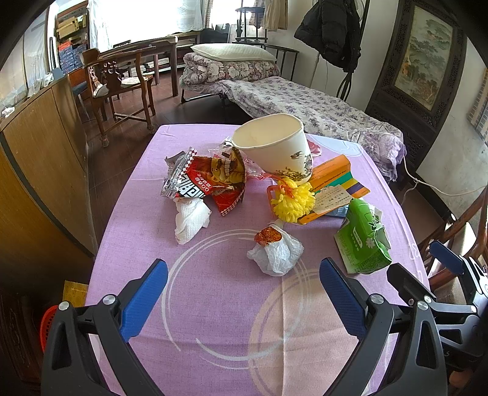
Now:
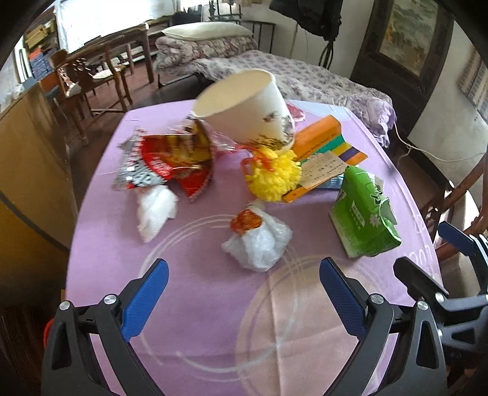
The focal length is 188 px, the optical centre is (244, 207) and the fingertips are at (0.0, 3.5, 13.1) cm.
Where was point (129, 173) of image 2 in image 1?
[177, 185]
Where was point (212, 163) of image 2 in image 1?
[244, 186]
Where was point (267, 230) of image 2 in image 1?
[285, 244]
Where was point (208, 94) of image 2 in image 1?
[246, 128]
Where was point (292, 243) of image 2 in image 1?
[302, 258]
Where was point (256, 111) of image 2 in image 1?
[286, 150]
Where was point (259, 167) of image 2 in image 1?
[282, 194]
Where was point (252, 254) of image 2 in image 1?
[272, 261]
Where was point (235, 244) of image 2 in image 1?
[259, 252]
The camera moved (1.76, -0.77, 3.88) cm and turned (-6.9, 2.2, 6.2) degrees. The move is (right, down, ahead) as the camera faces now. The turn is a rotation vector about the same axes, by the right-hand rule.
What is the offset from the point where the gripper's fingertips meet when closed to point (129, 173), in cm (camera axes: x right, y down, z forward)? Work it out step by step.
Same point in image 1: (177, 185)
Lens distortion: too large to triangulate
Depth by eye ~ 12.5 cm
Right of the camera ~ -9.0 cm
Down from the camera ~ -2.6 cm
From the fingertips = (right, down, depth) - fingertips = (-9.0, -2.6, 12.5) - (0.0, 3.5, 13.1) = (-9.0, -6.1, -0.6) cm
Between the fingers? no
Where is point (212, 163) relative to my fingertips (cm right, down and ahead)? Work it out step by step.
Same point in image 1: (244, 186)
Lens distortion: small
With the camera's turn undone = (244, 186) rotated by (6.9, -2.2, -6.2) degrees = (233, 163)
Shift in x = 233 - 212 = 21 px
Pixels from centre = 233 - 244 = -11 px
Depth = (focal length * move right - pixels from centre * move ahead) / shift = (188 * 1.76 - (-11) * 3.88) / 21 = (330.88 - (-42.68)) / 21 = 373.56 / 21 = 17.8 cm
Right of the camera ~ -3.1 cm
Down from the camera ~ -4.3 cm
From the fingertips = (right, down, depth) - fingertips = (-3.1, -4.3, 17.8) - (0.0, 3.5, 13.1) = (-3.1, -7.8, 4.7) cm
Between the fingers? no
